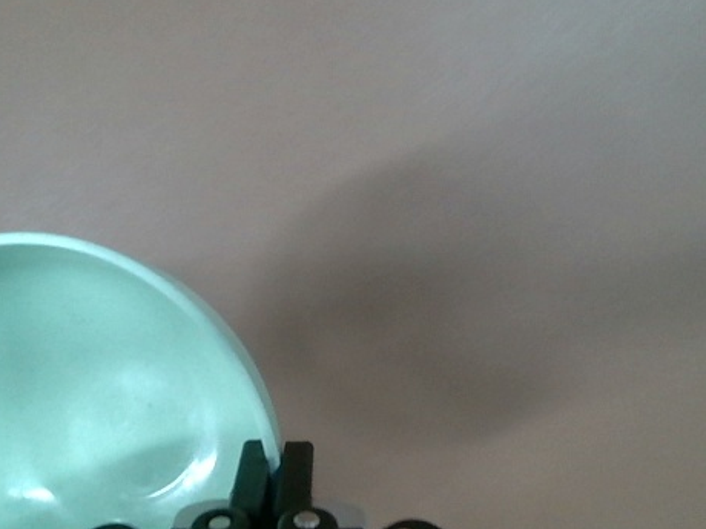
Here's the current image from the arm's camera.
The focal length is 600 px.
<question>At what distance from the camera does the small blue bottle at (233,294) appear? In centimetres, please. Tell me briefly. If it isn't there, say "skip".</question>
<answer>skip</answer>
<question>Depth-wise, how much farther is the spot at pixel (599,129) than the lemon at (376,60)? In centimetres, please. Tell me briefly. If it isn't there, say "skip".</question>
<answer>skip</answer>
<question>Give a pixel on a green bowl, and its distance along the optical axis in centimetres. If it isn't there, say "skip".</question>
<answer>(39,414), 18.5 cm</answer>
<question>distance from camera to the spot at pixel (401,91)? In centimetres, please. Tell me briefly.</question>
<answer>Around 26.4 cm.</answer>
